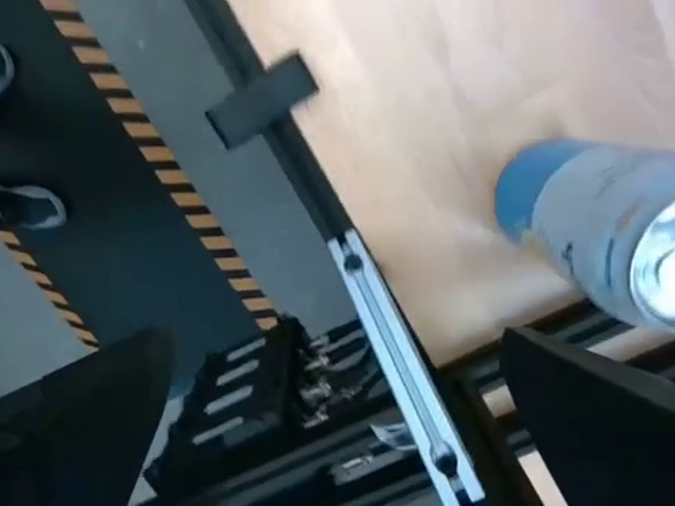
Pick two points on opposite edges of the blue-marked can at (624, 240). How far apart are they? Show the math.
Actual span ≈ 6.5 cm
Opposite edges: (616, 316), (635, 148)
Apparent span = sqrt((635 - 616)^2 + (316 - 148)^2) = 169 px
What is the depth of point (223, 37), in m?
0.253
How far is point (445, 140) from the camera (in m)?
0.261
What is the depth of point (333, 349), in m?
0.406
